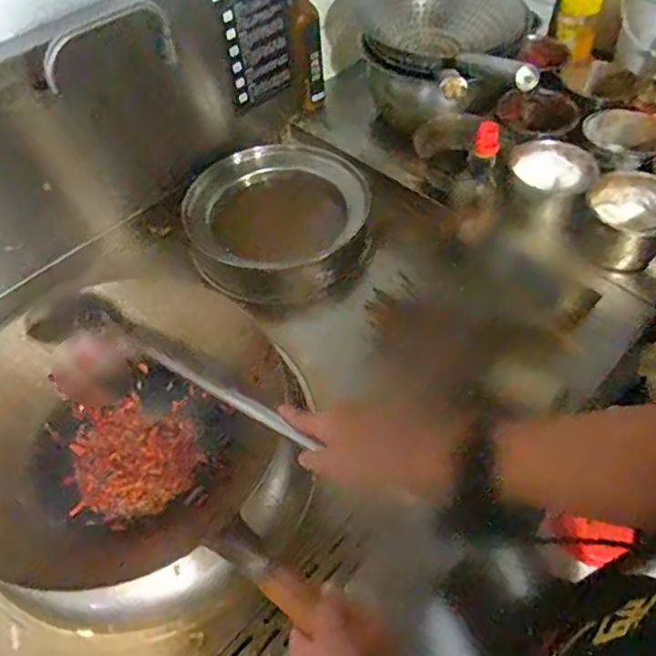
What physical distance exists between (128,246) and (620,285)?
0.803 m

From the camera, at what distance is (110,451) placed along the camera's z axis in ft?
2.458

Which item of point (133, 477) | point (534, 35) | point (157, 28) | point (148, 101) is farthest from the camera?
point (534, 35)

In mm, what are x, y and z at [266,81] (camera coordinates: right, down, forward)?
(-115, -463, 1081)

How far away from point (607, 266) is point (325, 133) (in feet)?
1.963

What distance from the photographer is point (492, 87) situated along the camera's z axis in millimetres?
927

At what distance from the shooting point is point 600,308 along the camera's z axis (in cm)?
89.8

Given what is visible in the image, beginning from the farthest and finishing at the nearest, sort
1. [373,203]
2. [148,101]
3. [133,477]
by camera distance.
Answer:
[373,203]
[148,101]
[133,477]

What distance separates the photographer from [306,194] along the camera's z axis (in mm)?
1058

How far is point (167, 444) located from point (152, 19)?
0.604m

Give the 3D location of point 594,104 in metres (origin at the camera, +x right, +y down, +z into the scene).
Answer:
(0.492, -0.413, 1.062)

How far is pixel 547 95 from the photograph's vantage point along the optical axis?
3.535 feet

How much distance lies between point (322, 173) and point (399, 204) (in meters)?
0.155

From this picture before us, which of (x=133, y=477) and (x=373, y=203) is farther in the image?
(x=373, y=203)

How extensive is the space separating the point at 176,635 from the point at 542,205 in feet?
2.581

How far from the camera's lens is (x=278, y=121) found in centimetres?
114.1

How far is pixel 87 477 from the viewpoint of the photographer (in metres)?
0.715

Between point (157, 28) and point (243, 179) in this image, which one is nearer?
point (157, 28)

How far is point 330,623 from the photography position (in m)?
0.452

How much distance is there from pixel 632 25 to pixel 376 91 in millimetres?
522

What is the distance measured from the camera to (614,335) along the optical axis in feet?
2.946

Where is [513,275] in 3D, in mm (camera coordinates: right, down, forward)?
(301, -85, 934)

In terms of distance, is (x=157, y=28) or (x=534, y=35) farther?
(x=534, y=35)
